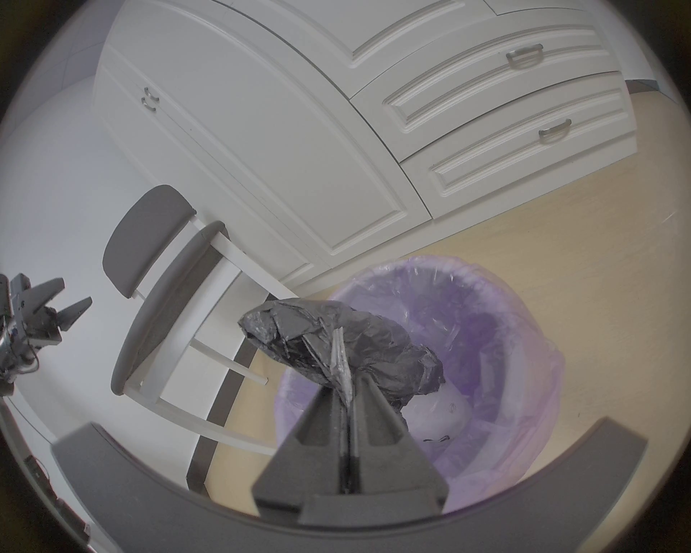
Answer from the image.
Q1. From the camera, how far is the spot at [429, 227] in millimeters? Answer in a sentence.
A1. The spot at [429, 227] sits about 506 mm away.

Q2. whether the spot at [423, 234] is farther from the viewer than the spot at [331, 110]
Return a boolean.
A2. true

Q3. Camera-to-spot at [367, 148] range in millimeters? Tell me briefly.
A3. Depth: 383 mm.

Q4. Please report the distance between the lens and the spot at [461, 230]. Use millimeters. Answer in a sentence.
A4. It's roughly 486 mm from the lens.

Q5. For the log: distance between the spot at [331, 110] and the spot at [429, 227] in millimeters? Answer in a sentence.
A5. The distance is about 398 mm.

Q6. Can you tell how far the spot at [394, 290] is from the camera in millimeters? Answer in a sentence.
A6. The depth is 214 mm.

